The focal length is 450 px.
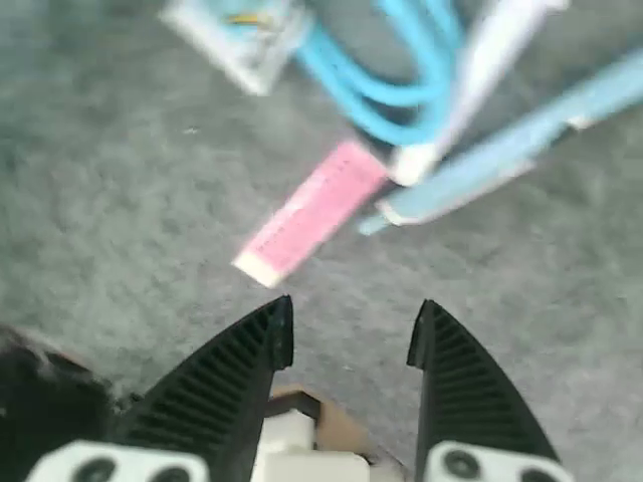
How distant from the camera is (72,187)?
16.1 centimetres

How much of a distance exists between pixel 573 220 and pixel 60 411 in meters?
0.22

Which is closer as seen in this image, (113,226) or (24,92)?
(24,92)

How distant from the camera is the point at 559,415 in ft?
0.69

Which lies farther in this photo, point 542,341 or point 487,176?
point 542,341

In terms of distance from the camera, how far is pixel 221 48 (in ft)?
0.41

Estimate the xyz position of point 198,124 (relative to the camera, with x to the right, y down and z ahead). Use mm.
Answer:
(-44, -39, 149)

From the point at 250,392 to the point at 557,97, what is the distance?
0.415 feet

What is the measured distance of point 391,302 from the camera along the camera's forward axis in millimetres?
181

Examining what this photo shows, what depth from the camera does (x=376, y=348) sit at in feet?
0.63

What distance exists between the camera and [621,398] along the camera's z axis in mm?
203

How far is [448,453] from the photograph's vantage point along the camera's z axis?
2.96 inches

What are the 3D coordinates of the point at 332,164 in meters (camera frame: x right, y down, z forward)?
(0.000, -0.026, 0.154)

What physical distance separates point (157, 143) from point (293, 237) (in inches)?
2.23

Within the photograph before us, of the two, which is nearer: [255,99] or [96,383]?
[255,99]

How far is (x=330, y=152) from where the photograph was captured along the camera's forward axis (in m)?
0.15

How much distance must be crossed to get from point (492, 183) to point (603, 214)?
0.04m

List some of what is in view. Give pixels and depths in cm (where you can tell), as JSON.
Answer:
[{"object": "light blue pen", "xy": [522, 141], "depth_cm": 14.1}, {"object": "white tag", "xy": [236, 41], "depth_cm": 12.6}, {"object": "white pen", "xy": [487, 55], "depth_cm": 13.0}, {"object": "blue cord", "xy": [402, 94]}]
